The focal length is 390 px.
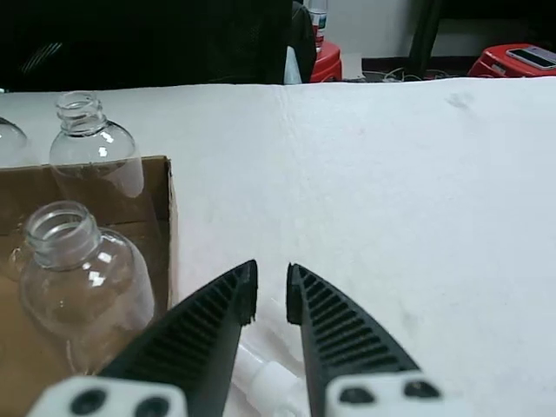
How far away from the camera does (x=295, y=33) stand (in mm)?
1032

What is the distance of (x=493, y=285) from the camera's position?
266 mm

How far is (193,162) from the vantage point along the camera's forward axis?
0.352 meters

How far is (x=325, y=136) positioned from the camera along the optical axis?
390 millimetres

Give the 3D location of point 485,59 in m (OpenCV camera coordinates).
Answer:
(0.733, -0.554, 1.458)

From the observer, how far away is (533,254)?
0.288 m

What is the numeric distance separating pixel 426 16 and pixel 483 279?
1.989 metres

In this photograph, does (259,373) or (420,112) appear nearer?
(259,373)

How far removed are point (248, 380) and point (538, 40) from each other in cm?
243.3

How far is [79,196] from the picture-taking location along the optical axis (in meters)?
0.214

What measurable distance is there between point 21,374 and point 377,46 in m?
2.276

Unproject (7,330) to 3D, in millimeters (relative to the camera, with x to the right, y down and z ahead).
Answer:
(-163, 71, 227)

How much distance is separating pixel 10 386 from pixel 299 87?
38.2 cm

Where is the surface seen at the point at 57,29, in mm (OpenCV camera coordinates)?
(-309, -242, 527)

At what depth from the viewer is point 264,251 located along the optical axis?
28.0 centimetres

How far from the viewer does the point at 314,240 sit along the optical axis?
0.290m

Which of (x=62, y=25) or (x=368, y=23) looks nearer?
(x=62, y=25)

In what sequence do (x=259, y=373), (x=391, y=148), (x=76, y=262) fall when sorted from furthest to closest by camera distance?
(x=391, y=148) → (x=259, y=373) → (x=76, y=262)

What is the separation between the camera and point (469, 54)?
227.5cm

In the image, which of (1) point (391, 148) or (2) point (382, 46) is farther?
(2) point (382, 46)

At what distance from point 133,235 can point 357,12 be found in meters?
2.078

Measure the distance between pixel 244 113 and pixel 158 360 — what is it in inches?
13.95

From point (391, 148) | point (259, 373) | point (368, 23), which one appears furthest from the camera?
point (368, 23)
